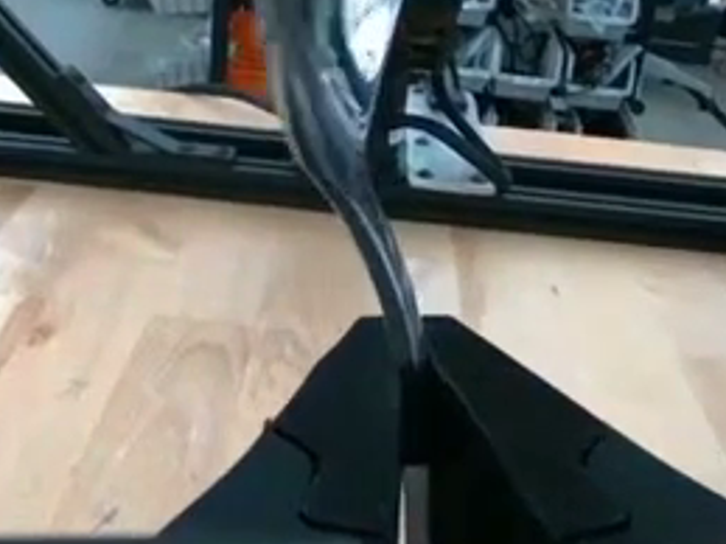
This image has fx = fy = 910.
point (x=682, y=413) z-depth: 0.379 meters
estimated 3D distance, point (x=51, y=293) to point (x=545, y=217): 0.268 meters
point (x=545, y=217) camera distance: 0.514 meters
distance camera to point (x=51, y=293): 0.406 meters
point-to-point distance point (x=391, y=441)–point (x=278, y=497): 0.013 meters
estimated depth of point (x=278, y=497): 0.064 meters
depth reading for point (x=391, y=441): 0.074 meters
